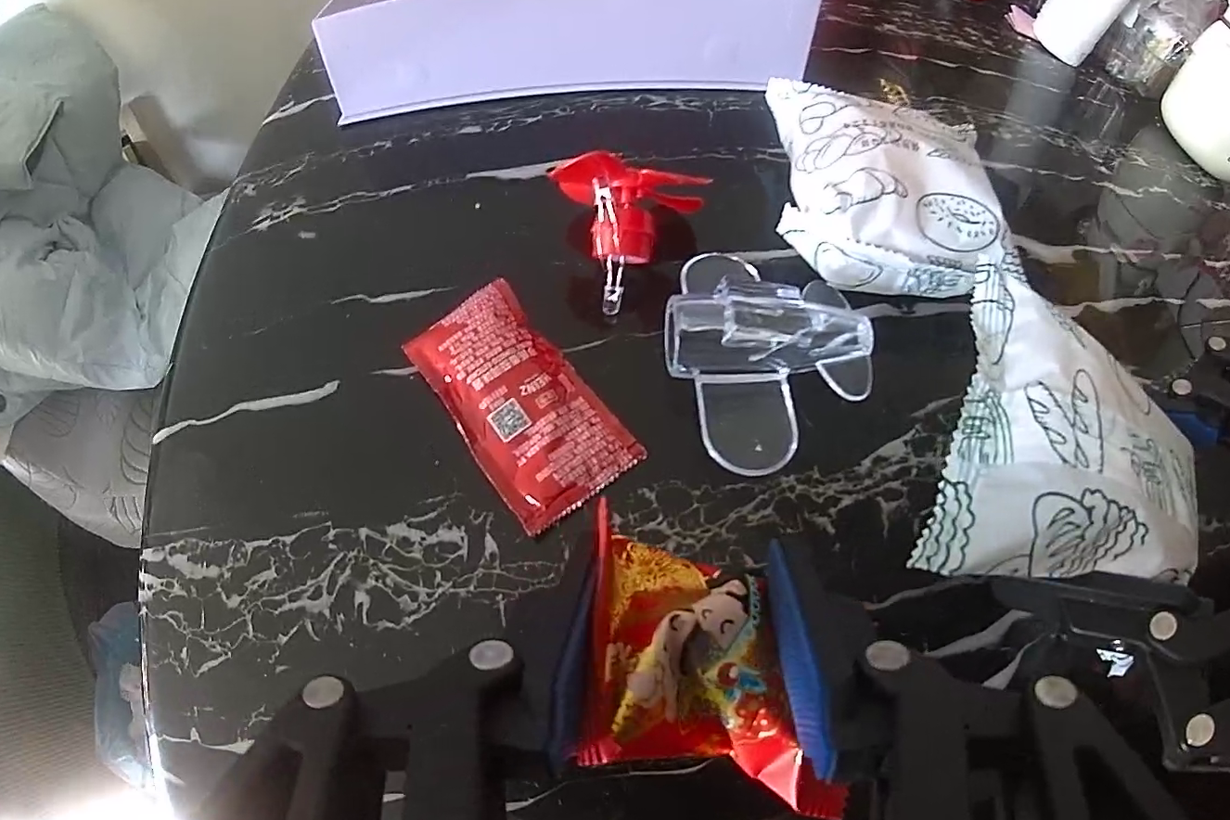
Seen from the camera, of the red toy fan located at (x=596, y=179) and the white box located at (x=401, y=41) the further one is the white box.
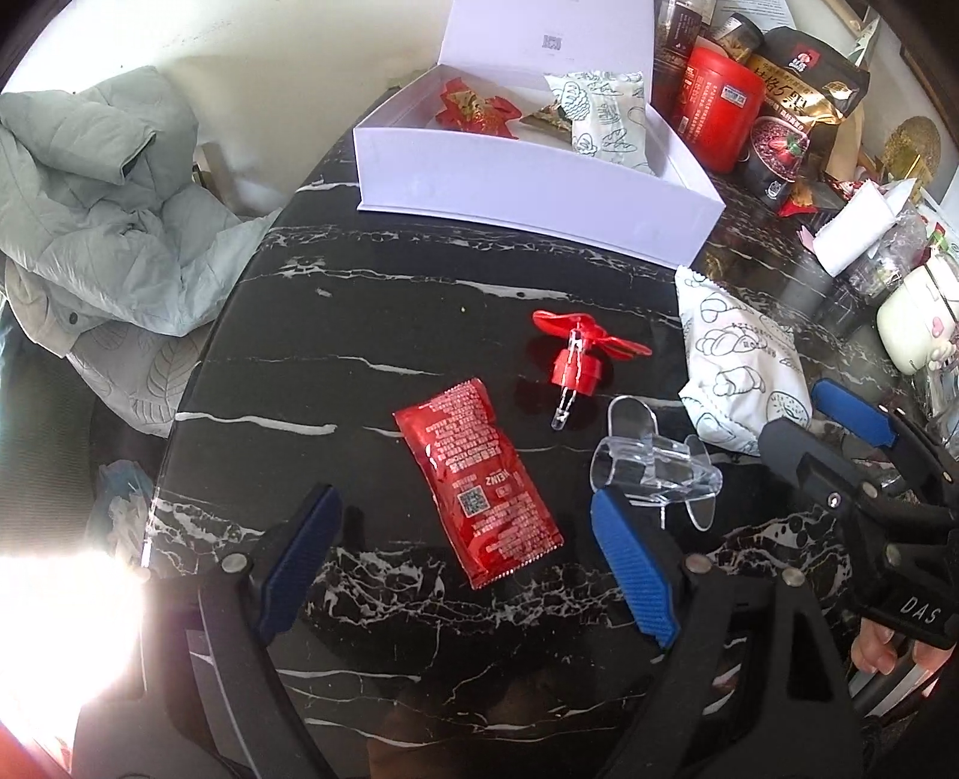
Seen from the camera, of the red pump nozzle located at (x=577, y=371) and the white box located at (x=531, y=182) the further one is the white box.
